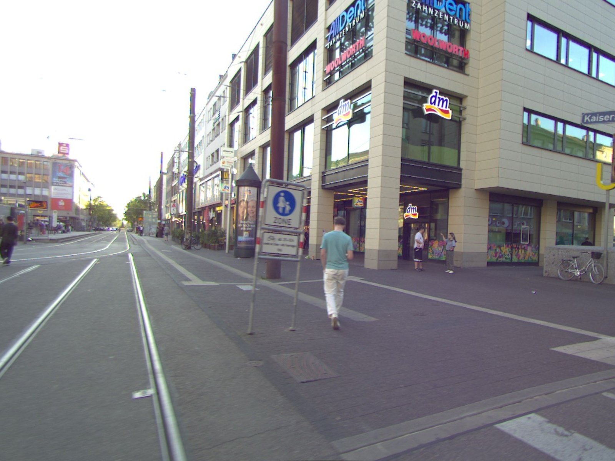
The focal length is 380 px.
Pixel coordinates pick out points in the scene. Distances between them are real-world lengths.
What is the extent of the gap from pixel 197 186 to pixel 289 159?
30.7 m

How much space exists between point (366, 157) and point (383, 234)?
3.40m

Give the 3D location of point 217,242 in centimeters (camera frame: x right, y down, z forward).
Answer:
(-732, 96, 3145)

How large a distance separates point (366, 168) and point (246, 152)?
20014mm

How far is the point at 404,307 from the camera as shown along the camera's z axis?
8.20m

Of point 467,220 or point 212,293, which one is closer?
point 212,293

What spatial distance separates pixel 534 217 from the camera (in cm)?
2121

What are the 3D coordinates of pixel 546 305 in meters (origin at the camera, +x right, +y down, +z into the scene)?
(5.66, 1.70, 8.64)

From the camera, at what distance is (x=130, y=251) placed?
22893mm

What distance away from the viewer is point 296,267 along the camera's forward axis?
52.8 ft

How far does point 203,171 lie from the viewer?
53927 millimetres

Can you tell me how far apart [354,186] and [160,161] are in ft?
155

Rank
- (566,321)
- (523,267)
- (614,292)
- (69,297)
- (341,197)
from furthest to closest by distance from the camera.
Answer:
(341,197) → (523,267) → (614,292) → (69,297) → (566,321)

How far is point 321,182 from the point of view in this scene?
68.6 feet

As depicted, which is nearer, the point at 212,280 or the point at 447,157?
the point at 212,280

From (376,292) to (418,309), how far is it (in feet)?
7.08

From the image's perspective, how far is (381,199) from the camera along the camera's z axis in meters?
15.8

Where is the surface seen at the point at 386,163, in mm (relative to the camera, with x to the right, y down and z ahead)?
(3336, -2721, 15861)

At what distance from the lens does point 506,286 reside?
1236 centimetres

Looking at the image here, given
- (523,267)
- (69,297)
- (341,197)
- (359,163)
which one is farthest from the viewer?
(341,197)

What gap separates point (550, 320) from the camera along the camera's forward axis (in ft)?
23.4

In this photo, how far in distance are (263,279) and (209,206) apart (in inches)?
1467

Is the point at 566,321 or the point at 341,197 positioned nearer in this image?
the point at 566,321
